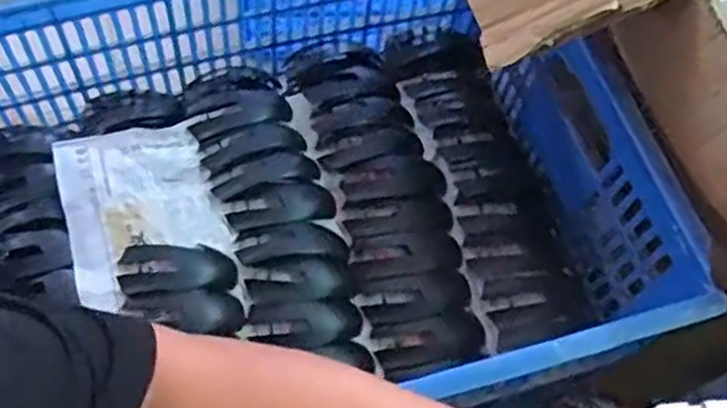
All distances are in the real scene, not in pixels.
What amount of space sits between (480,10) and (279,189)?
28.3cm

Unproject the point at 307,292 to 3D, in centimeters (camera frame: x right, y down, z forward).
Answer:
(-5.9, 8.8, 80.7)

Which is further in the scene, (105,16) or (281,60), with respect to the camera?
(281,60)

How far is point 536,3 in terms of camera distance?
0.69 m

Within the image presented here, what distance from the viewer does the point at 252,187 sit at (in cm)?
83.5

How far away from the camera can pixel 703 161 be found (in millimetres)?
676

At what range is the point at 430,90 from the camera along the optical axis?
941 mm

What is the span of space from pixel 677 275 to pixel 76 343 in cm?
53.0

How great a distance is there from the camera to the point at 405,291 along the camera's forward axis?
828 millimetres

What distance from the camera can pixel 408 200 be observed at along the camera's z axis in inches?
34.30

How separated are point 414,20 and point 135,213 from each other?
1.308 ft

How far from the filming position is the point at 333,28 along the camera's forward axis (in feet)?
3.00

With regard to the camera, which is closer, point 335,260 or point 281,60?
point 335,260

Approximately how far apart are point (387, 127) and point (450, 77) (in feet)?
0.37

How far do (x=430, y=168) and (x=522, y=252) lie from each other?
5.22 inches

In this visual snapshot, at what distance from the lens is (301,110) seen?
2.925 ft

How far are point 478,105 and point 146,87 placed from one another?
38.8 centimetres

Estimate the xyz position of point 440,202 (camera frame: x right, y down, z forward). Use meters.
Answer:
(0.082, -0.003, 0.878)

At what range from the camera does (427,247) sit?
85.5 cm

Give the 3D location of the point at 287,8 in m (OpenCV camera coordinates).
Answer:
(-0.086, -0.217, 0.862)

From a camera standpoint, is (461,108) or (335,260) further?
(461,108)
